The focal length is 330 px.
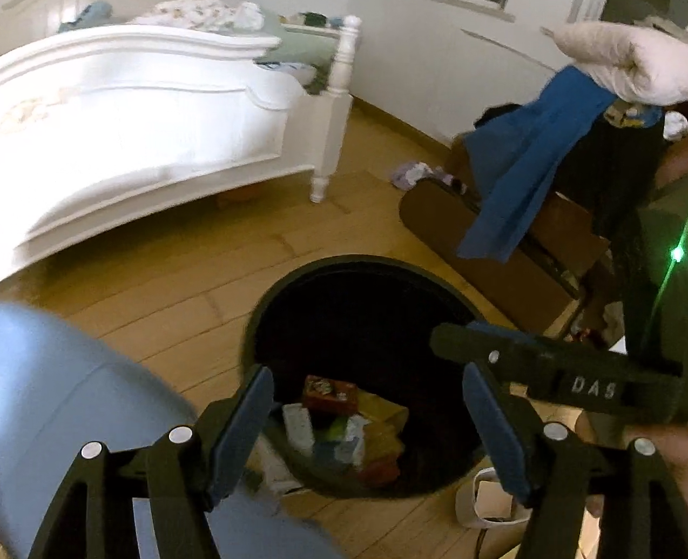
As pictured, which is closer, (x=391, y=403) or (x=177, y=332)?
(x=391, y=403)

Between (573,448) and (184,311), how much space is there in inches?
35.47

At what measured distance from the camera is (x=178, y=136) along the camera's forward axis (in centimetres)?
75.2

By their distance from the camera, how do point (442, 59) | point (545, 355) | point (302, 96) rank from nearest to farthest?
point (545, 355), point (302, 96), point (442, 59)

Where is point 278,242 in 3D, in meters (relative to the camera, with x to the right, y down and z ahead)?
(-0.213, -0.121, 1.069)

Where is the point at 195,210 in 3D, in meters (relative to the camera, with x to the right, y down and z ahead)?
(-0.541, -0.249, 1.104)

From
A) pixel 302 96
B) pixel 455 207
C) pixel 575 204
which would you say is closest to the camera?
pixel 575 204

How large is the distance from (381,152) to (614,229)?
1.38 metres

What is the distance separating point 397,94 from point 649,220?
2.10 metres

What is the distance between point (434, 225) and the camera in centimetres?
112.1

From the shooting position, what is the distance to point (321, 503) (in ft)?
1.83

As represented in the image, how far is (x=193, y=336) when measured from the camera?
77.4 centimetres

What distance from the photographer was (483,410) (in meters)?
0.09

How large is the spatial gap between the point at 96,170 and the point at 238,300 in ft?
1.77

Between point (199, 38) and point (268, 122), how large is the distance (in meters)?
0.37

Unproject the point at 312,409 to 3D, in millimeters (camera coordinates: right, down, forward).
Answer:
(-54, 213, 518)

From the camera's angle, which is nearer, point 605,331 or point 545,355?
point 545,355

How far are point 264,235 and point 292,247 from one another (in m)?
0.11

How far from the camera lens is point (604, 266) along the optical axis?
111.0 centimetres

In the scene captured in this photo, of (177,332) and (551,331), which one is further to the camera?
(551,331)

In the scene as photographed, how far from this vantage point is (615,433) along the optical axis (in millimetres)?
123

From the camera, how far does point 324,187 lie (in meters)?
1.23

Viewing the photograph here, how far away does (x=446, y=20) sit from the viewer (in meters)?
1.36
